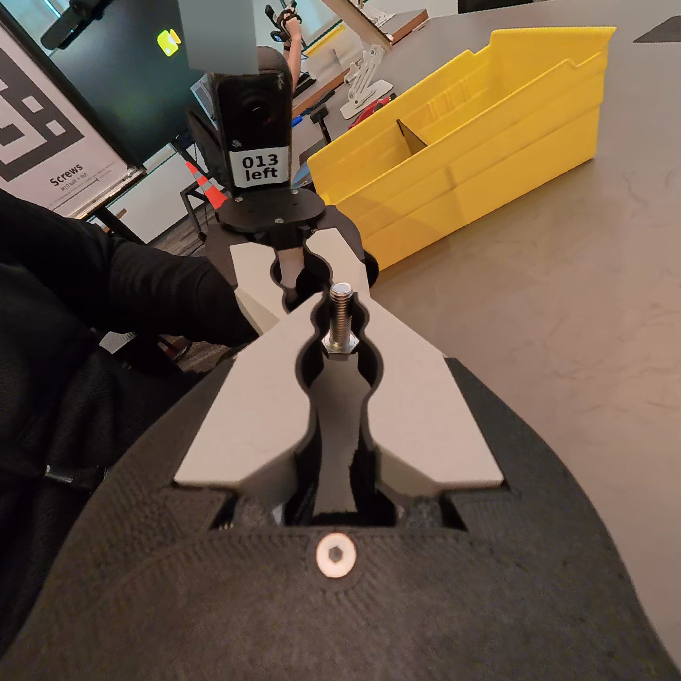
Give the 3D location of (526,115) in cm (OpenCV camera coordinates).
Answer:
(15.9, -19.4, 27.6)

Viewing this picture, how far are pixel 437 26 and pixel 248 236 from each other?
1.523 meters

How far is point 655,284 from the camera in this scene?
0.218 metres

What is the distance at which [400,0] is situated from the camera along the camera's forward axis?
3.689m

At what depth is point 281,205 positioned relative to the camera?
226mm

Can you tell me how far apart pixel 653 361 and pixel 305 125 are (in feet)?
4.953

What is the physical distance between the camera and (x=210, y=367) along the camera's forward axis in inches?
73.44

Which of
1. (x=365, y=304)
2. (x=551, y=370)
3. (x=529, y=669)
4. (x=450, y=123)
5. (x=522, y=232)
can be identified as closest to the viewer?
(x=529, y=669)

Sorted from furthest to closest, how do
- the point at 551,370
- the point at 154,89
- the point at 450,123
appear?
the point at 154,89 → the point at 450,123 → the point at 551,370

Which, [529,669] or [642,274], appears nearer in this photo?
[529,669]

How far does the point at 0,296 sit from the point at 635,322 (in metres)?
0.446

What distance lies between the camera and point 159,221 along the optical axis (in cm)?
485.6

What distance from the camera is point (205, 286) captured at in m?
0.347

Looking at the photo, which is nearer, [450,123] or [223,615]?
[223,615]

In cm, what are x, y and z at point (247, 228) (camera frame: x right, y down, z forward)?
(-6.0, -7.2, 20.6)

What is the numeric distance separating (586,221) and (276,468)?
330 mm

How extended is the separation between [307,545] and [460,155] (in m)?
0.335

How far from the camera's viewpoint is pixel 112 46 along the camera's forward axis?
2.665m

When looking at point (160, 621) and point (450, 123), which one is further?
point (450, 123)

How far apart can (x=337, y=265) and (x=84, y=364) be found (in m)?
0.245

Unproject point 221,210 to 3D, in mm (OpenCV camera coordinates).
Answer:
(-81, -89, 219)

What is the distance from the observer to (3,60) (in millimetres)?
483

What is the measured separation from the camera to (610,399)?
19.3 cm
